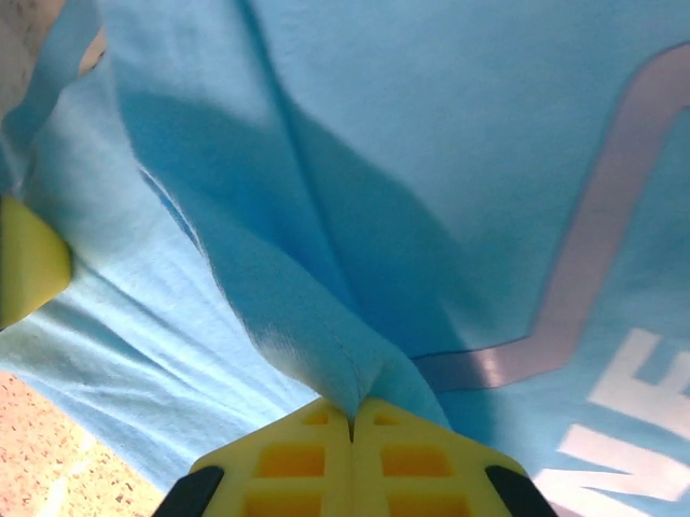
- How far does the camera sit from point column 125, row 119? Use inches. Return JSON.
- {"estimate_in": 4.6}
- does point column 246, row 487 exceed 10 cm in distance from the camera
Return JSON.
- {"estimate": false}
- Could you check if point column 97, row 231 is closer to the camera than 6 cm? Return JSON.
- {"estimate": false}
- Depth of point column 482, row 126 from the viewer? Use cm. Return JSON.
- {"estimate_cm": 10.2}
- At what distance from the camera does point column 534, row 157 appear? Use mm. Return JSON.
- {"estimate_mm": 101}
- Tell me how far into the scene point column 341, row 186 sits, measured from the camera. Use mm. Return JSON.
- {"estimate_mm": 116}
